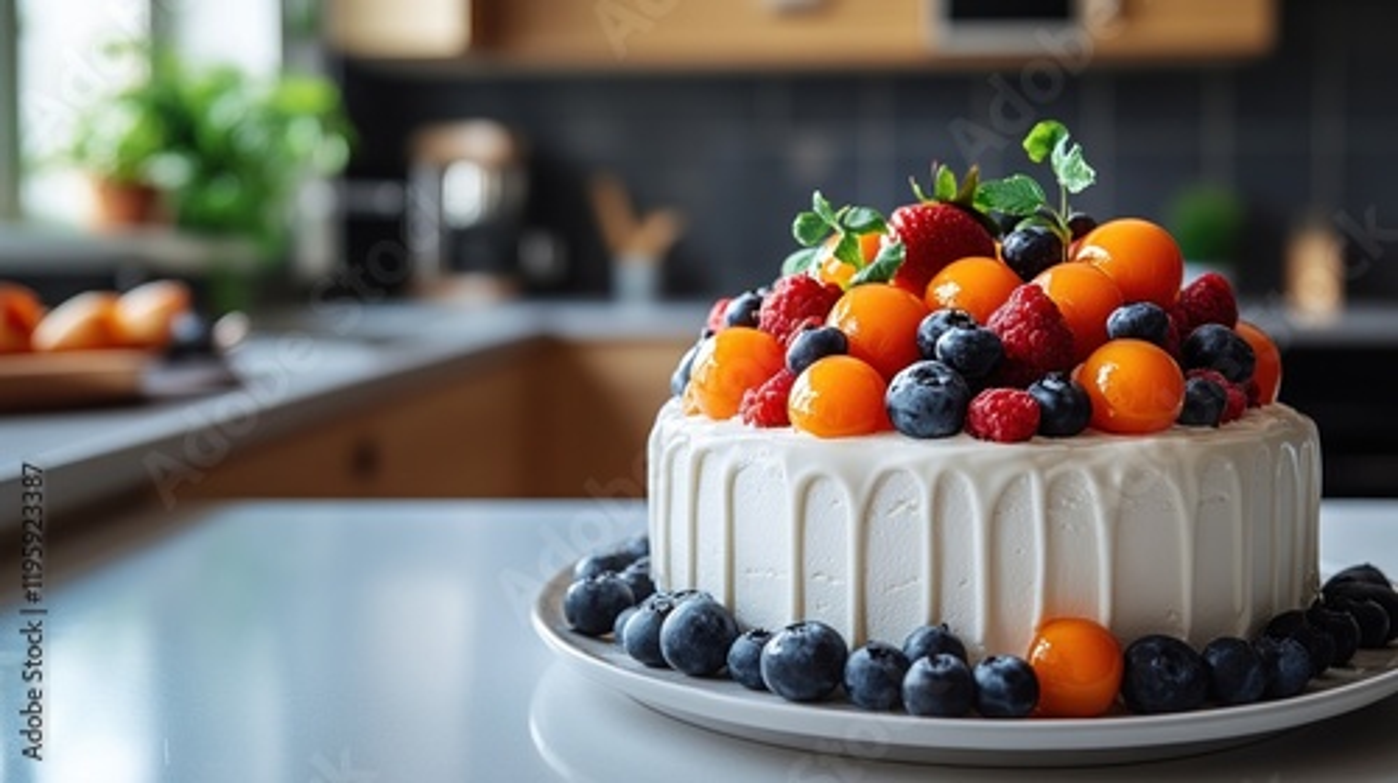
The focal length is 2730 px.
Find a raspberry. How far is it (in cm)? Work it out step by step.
Location: (1030, 336)
Edges: (1027, 286), (1033, 381)
Span in pixels = √((1033 − 1027)² + (381 − 286)²) = 95 px
Actual span ≈ 2.3 cm
Distance = focal length × actual span ÷ span in pixels = 2730 × 2.3 ÷ 95 = 66.1 cm
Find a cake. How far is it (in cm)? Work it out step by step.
Location: (985, 432)
Edges: (661, 420), (1315, 443)
Span in pixels = √((1315 − 661)² + (443 − 420)²) = 654 px
Actual span ≈ 15.8 cm
Distance = focal length × actual span ÷ span in pixels = 2730 × 15.8 ÷ 654 = 66.0 cm
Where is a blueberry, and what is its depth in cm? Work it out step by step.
Location: (1164, 675)
Edges: (1122, 669), (1206, 683)
Span in pixels = √((1206 − 1122)² + (683 − 669)²) = 85 px
Actual span ≈ 1.9 cm
Distance = focal length × actual span ÷ span in pixels = 2730 × 1.9 ÷ 85 = 61.0 cm
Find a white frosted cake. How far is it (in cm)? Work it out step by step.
Location: (991, 529)
Edges: (650, 524), (1315, 529)
Span in pixels = √((1315 − 650)² + (529 − 524)²) = 665 px
Actual span ≈ 16.0 cm
Distance = focal length × actual span ÷ span in pixels = 2730 × 16.0 ÷ 665 = 65.7 cm
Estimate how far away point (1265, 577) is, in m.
0.674
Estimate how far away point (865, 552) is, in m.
0.658
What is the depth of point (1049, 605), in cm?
64.8
